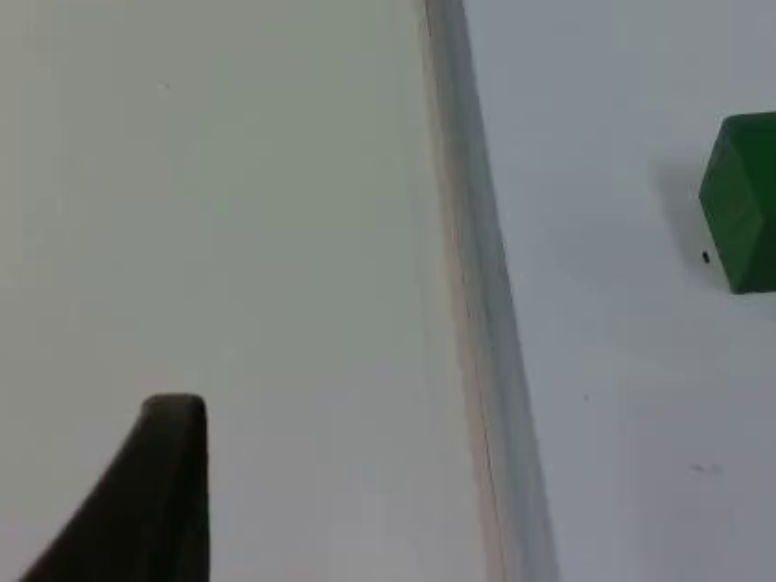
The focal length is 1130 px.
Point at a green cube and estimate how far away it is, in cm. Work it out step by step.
Position in the image: (762, 199)
Edges: (758, 113), (758, 291)
Size in pixels = 291 − 113 = 178 px
Real size ≈ 6.8 cm
Distance from the camera = focal length × real size / size in pixels = 1130 × 6.8 / 178 = 43.2 cm
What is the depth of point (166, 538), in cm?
8.8
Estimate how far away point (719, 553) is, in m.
0.374
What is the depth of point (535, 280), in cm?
44.7
